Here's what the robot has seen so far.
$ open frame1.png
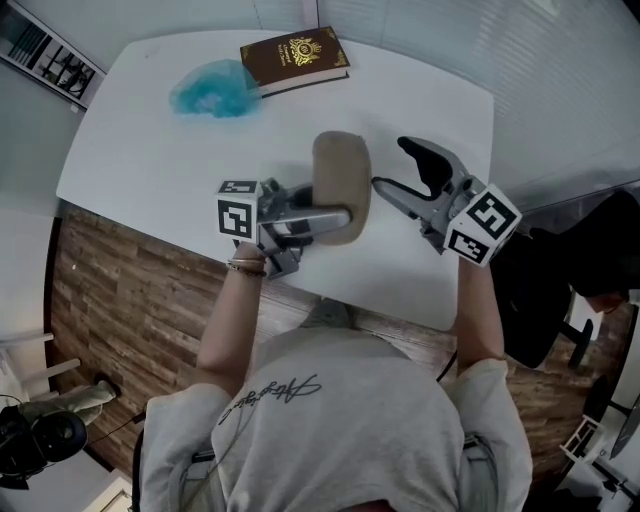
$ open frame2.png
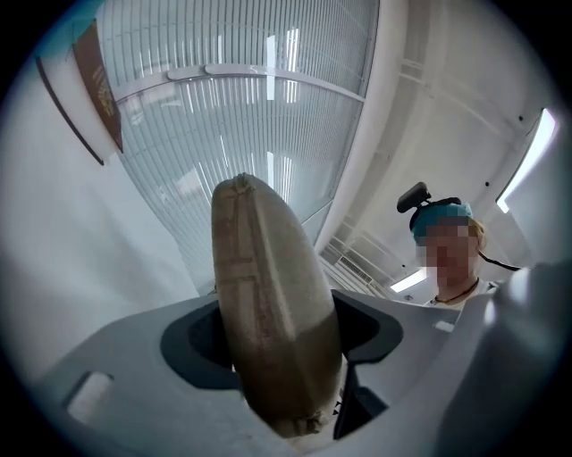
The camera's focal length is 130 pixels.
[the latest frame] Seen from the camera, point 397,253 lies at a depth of 2.29 m.
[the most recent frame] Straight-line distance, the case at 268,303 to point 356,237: 3.35 m.
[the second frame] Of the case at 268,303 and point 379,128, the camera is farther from point 379,128.
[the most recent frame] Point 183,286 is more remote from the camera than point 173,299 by 0.09 m.
